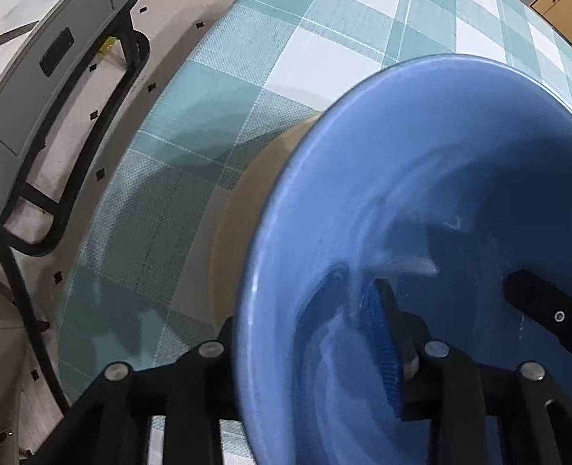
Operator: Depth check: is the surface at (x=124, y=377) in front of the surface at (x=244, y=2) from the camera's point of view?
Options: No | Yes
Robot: Yes
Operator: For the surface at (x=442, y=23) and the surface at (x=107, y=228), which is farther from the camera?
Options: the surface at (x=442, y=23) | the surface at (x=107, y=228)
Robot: the surface at (x=442, y=23)
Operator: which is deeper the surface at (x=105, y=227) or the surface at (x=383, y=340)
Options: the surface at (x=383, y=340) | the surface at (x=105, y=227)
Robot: the surface at (x=105, y=227)
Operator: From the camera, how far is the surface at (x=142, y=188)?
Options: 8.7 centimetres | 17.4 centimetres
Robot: 17.4 centimetres
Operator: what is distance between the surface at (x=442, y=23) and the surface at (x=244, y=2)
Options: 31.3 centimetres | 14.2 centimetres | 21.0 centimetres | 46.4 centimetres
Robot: 21.0 centimetres
